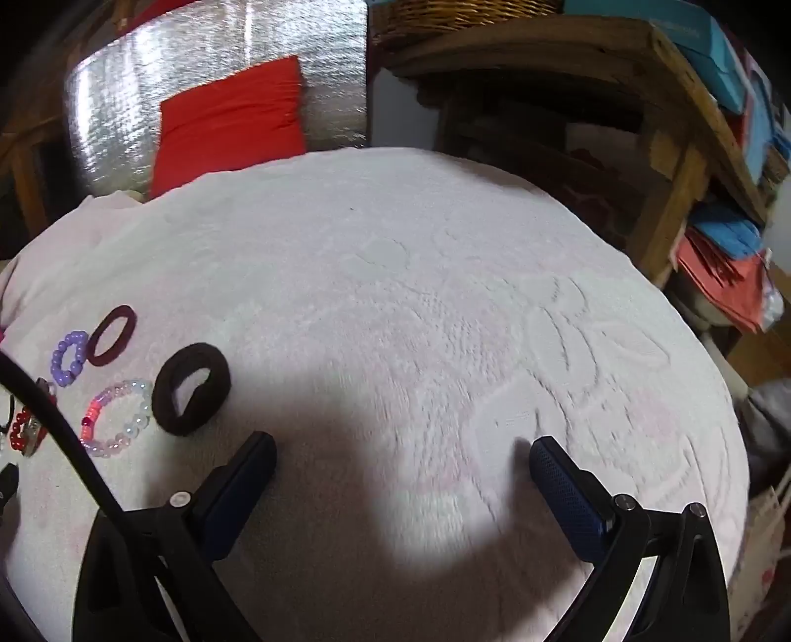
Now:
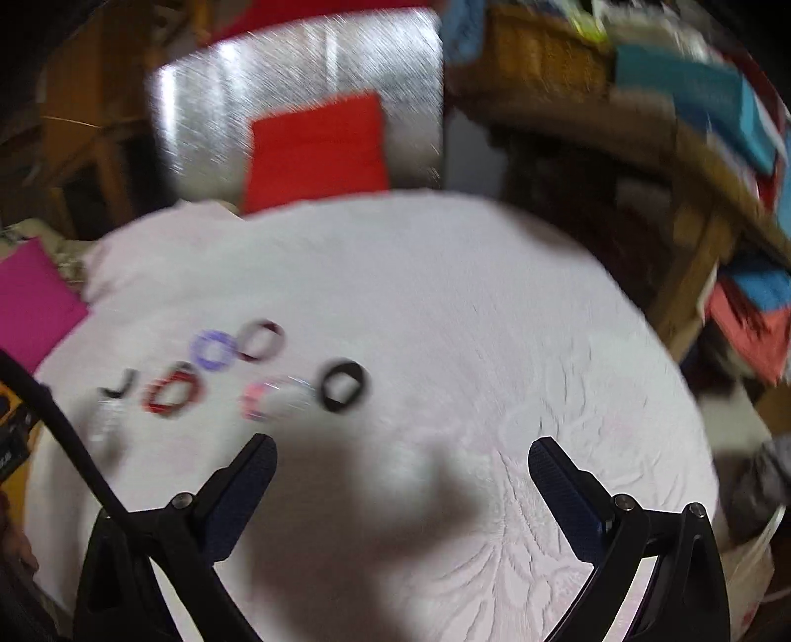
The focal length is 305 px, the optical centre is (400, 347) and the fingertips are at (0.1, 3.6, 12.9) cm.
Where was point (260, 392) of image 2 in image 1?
[102, 407]
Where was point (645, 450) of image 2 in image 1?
[686, 431]
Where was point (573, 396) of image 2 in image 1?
[577, 361]
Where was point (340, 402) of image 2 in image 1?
[179, 412]
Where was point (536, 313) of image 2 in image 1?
[500, 252]
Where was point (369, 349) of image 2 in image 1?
[244, 324]
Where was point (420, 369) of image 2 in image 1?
[323, 346]
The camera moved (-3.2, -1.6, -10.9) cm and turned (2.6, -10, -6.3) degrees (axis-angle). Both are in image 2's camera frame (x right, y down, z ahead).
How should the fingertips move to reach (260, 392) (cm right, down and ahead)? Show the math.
Match in image 1: (102, 407)
Lens distortion: too large to triangulate
Depth ≈ 24.2 cm
Right of the camera ≈ -12.0 cm
Down from the camera ≈ 3.8 cm
Offset = (right, down, depth) - fingertips = (-12.0, 3.8, 24.2) - (0.1, 3.6, 12.9) = (-12.1, 0.2, 11.3) cm
Between the fingers? no
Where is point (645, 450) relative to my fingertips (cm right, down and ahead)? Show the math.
Match in image 1: (686, 431)
Lens distortion: too large to triangulate
Depth ≈ 19.1 cm
Right of the camera ≈ 21.5 cm
Down from the camera ≈ 9.0 cm
Offset = (right, down, depth) - fingertips = (21.5, 9.0, 19.1) - (0.1, 3.6, 12.9) = (21.4, 5.4, 6.2) cm
Between the fingers? no
